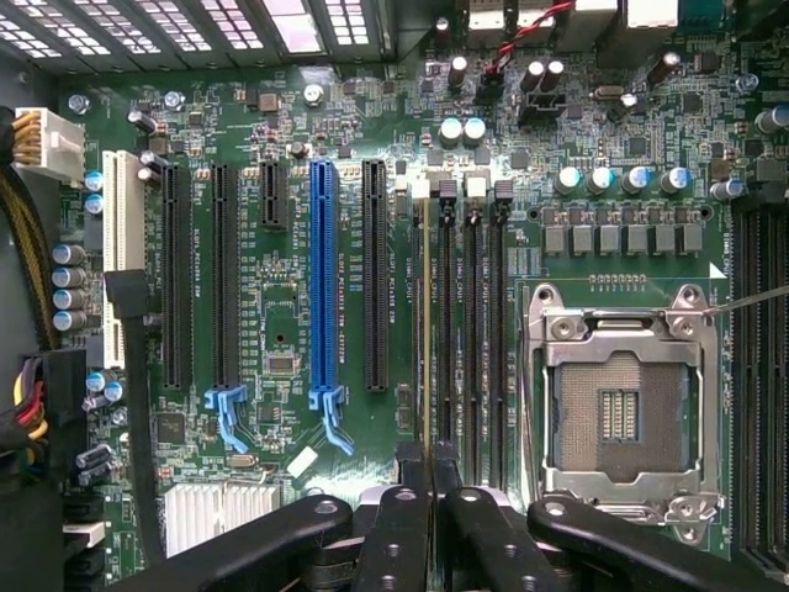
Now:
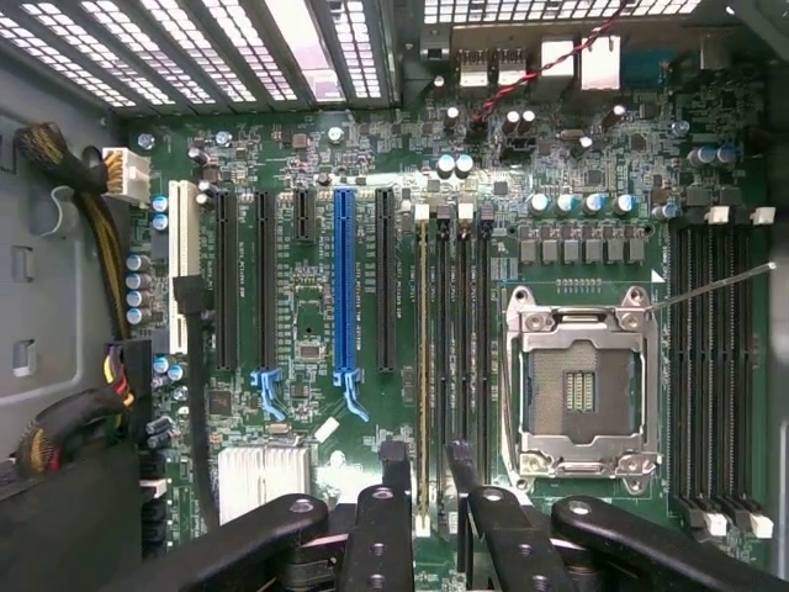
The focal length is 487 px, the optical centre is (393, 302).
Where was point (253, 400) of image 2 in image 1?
[211, 425]
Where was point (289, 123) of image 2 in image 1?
[255, 81]
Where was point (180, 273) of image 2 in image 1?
[117, 266]
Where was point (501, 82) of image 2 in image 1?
[521, 23]
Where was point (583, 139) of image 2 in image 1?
[625, 97]
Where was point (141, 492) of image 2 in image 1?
[65, 543]
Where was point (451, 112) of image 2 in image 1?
[458, 63]
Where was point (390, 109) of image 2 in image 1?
[381, 62]
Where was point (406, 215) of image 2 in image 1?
[401, 194]
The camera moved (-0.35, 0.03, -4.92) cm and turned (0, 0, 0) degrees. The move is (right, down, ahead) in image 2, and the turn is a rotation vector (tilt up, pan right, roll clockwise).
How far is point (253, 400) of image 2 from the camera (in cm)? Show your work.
Match in image 1: (211, 425)
Lens distortion: small
Corrected for the turn = (211, 425) rotated by (0, 0, 0) degrees = (211, 425)
Parallax in x = 211 - 253 = -42 px
Pixels from centre = 211 - 393 = -182 px
Depth = (focal length * move right - pixels from centre * move ahead) / parallax = (487 * (-0.35) - (-182) * (-4.92)) / (-42) = (-170.45 - 895.44) / (-42) = -1065.89 / (-42) = 25.4 cm
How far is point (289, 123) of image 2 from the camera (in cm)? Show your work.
Match in image 1: (255, 81)
Lens distortion: small
Corrected for the turn = (255, 81) rotated by (0, 0, 0) degrees = (255, 81)
Parallax in y = 81 - 123 = -42 px
Pixels from centre = 81 - 302 = -221 px
Depth = (focal length * move down - pixels from centre * move ahead) / parallax = (487 * 0.03 - (-221) * (-4.92)) / (-42) = (14.61 - 1087.32) / (-42) = -1072.71 / (-42) = 25.5 cm
